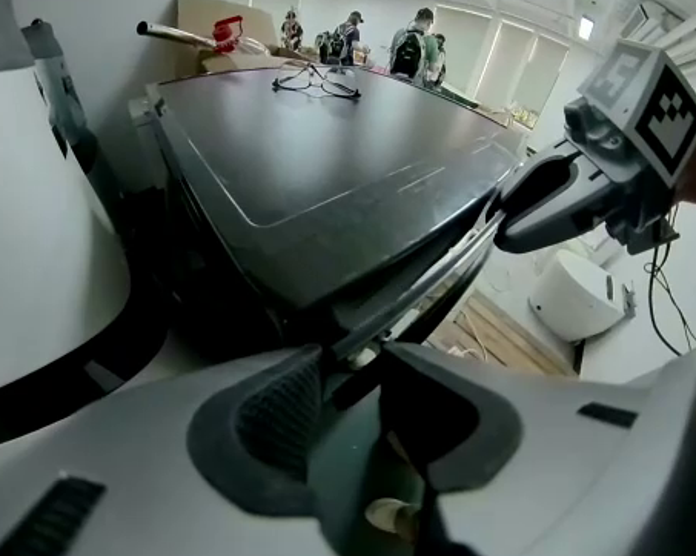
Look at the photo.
the depth at the spot @ (x=315, y=171)?

About 6.2 inches.

Answer this for the image: the point at (x=265, y=60) closer to the camera than the point at (x=544, y=129)? Yes or no?

Yes.

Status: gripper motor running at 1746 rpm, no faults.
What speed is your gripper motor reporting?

The gripper motor is reporting 1746 rpm.

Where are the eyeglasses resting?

On the large dark flat surface.

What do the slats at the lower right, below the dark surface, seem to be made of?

They seem to be made of wood.

distance the spot @ (x=315, y=171) and the point at (x=265, y=60)

About 27.9 inches.

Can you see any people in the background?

Yes, several people.

